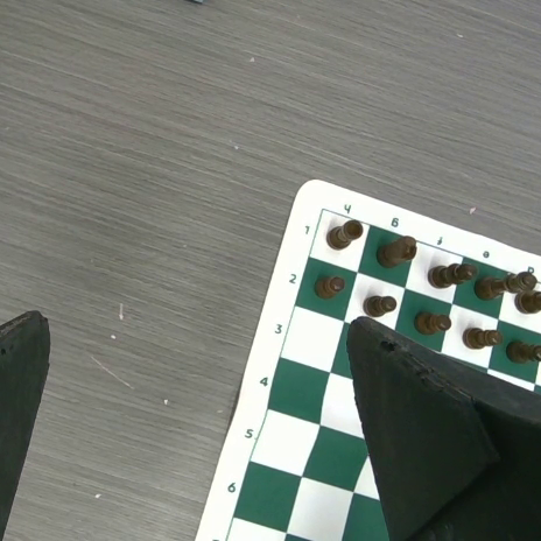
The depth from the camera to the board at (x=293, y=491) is 13 inches.
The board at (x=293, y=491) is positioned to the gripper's right.
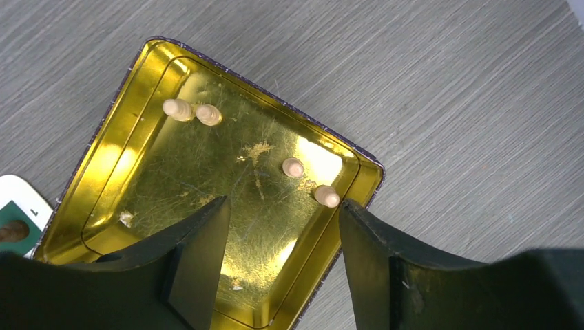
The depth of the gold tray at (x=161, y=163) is 9 inches.
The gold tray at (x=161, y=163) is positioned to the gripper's left.
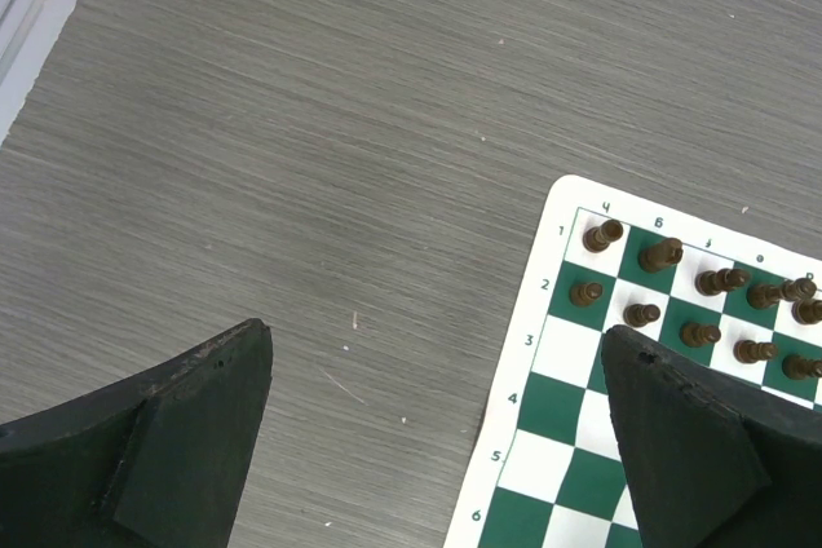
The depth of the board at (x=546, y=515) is 13 inches.
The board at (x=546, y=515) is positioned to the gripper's right.
